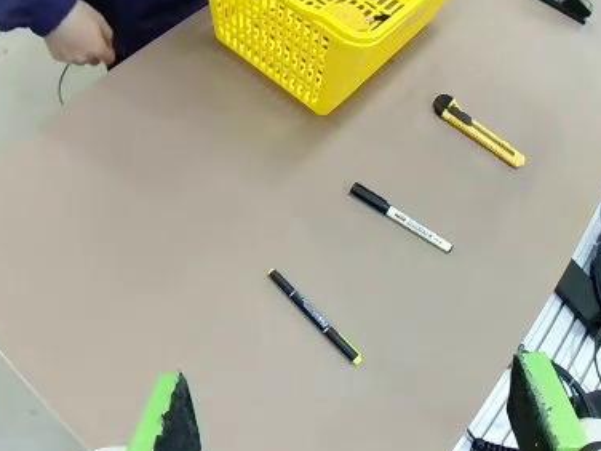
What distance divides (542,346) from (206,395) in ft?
1.66

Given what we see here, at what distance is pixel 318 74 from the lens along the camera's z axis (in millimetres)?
619

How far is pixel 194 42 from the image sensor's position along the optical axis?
28.65 inches

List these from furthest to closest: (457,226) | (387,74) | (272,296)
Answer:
(387,74) → (457,226) → (272,296)

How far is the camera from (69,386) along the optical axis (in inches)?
20.96

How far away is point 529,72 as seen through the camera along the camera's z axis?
812 mm

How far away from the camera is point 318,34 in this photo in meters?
0.55

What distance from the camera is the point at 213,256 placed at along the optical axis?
61.4 cm

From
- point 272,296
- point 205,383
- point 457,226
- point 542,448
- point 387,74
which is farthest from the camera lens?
point 387,74

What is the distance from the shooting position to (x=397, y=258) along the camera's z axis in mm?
647

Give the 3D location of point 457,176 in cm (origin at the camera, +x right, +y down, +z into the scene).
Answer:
(19.8, -6.0, 70.8)

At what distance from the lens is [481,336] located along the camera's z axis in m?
0.62

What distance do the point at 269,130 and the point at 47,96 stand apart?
1305mm

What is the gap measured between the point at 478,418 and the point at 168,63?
620 millimetres

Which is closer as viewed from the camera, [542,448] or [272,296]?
[542,448]

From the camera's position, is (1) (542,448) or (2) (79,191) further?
(2) (79,191)

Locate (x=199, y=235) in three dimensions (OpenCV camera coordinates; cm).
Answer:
(-11.0, 1.2, 62.0)

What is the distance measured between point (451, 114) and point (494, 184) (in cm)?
10.9

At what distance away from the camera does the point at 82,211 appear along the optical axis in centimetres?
61.0

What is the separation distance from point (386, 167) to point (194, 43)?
0.30 m

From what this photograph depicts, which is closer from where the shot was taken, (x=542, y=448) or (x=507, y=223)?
(x=542, y=448)

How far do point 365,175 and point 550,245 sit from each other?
255mm

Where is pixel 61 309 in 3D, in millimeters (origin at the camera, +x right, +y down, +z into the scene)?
(-247, 89, 562)
